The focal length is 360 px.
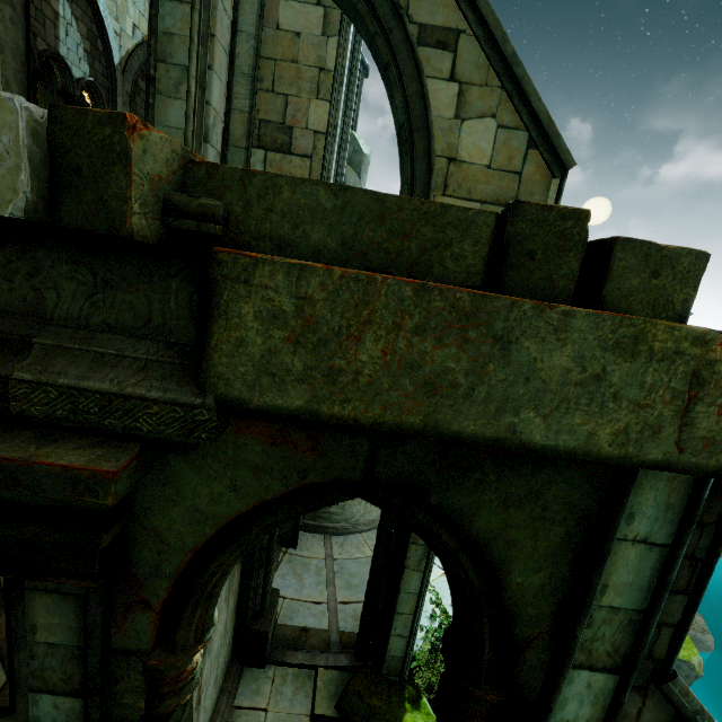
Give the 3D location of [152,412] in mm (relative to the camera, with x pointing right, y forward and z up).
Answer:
(-1007, 1747, -248)

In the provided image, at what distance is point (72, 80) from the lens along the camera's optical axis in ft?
25.0

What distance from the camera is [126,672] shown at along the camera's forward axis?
7.70ft

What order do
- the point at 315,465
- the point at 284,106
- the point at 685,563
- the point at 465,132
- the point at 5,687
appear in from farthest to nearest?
the point at 284,106, the point at 465,132, the point at 5,687, the point at 685,563, the point at 315,465

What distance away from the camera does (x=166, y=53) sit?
4945mm

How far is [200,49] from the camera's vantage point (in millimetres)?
4996

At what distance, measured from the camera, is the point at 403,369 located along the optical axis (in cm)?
177

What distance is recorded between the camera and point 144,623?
227cm

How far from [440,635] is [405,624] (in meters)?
1.87

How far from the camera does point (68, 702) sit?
2.32 meters

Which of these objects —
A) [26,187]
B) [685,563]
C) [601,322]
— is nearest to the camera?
[26,187]

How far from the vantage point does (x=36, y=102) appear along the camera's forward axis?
6.97 metres

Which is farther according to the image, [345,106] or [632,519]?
[345,106]

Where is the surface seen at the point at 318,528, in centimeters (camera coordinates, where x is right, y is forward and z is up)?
(-134, 1147, -532)

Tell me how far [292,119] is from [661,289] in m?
9.72

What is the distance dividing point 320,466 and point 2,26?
8.00 meters

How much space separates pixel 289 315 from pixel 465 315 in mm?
837

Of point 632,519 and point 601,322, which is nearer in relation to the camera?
point 601,322

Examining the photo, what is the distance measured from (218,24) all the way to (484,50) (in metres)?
3.76

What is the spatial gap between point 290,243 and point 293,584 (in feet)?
32.9

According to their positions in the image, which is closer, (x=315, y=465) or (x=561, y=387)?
(x=561, y=387)

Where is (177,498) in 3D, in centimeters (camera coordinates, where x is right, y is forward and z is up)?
(-106, 209, -79)

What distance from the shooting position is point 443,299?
1.70 m
